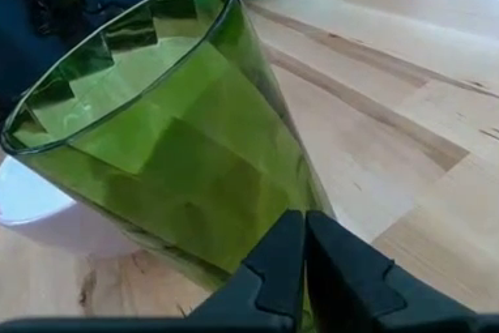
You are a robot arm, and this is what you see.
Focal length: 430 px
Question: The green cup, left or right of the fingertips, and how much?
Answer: Left by 4.1 cm.

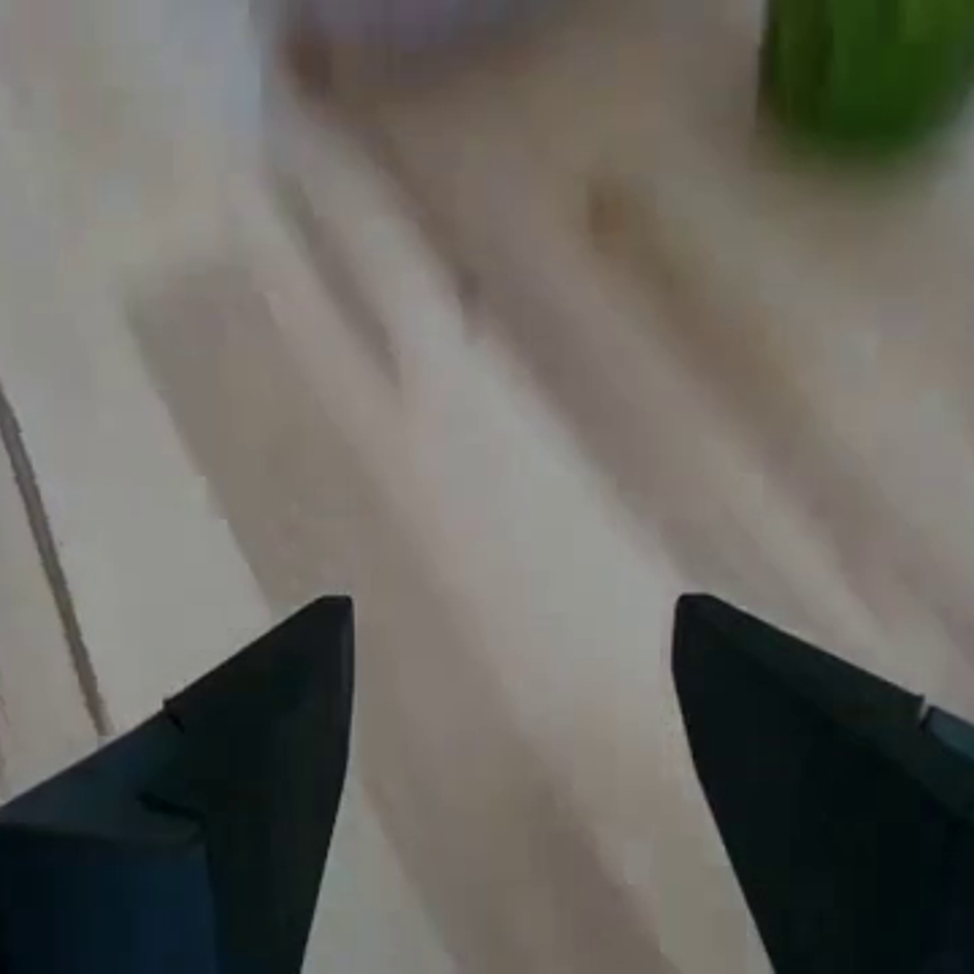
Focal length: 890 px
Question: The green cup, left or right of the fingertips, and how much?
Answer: Right by 9.9 cm.

